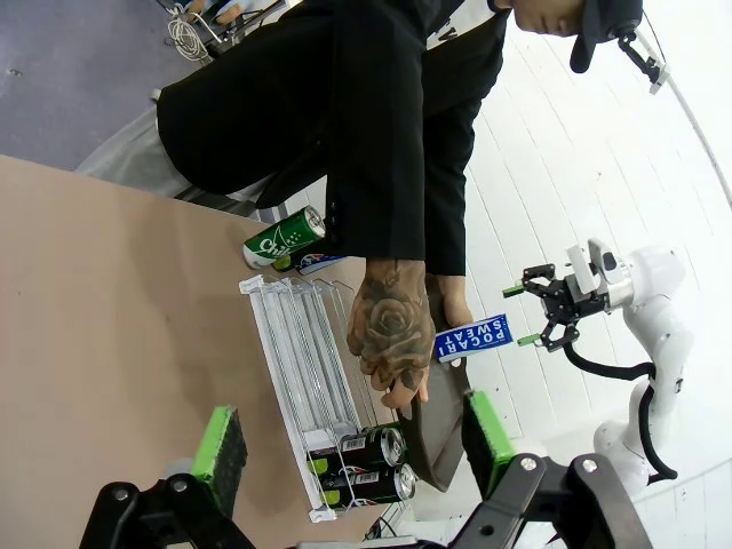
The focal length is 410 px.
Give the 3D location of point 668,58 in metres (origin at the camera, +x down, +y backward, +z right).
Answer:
(-1.321, -1.742, 1.819)

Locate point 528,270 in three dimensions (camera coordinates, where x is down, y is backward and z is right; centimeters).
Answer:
(-1.6, -68.5, 28.5)

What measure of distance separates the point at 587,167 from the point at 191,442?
215.0 cm

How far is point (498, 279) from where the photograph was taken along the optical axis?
2.036 m

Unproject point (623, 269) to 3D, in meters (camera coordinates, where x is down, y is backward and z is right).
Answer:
(-0.017, -0.586, 0.422)

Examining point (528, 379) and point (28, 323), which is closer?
point (28, 323)

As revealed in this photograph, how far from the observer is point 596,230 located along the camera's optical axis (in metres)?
1.863

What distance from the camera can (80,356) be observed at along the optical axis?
0.326m

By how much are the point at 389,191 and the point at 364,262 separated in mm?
671

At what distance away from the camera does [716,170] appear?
1.605m

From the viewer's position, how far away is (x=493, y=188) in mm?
2074

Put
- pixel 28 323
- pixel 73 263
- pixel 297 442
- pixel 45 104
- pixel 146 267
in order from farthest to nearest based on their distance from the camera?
pixel 45 104
pixel 297 442
pixel 146 267
pixel 73 263
pixel 28 323

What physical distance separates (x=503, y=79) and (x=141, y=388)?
2.354m

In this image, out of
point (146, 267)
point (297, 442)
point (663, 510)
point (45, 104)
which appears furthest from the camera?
point (663, 510)

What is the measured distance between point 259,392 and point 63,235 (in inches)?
13.02

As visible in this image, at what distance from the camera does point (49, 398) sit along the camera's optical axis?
28.1cm

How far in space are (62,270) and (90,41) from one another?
177.5 cm

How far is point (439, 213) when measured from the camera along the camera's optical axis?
0.799 meters

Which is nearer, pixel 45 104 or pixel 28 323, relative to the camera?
pixel 28 323

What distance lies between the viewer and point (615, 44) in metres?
1.853

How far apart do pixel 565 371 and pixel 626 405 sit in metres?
0.383

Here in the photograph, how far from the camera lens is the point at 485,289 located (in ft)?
6.734
